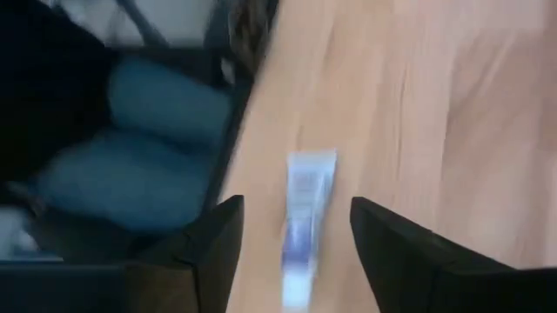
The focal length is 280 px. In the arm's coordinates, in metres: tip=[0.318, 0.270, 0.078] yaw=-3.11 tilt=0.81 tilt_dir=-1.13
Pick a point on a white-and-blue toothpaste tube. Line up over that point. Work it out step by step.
White-and-blue toothpaste tube: pixel (304, 221)
Spot straight below the gripper: (346, 231)
Error right in the image ≈ -0.022 m
Error up in the image ≈ 0.006 m
Image right, in the arm's axes = (cos(yaw), sin(yaw)) = (cos(-3.11), sin(-3.11)) = (-1.000, -0.032)
Image up, in the arm's axes = (-sin(yaw), cos(yaw)) = (0.032, -1.000)
Move = error right × image right + error up × image up = -0.022 × (-1.000, -0.032) + 0.006 × (0.032, -1.000) = (0.022, -0.005) m
New position = tip + move = (0.318, 0.270) + (0.022, -0.005) = (0.340, 0.265) m
Distance to move = √(0.022² + (-0.005)²) = 0.023 m
Lined up already (within 0.02 m)? 0.023 ≥ 0.02, so no
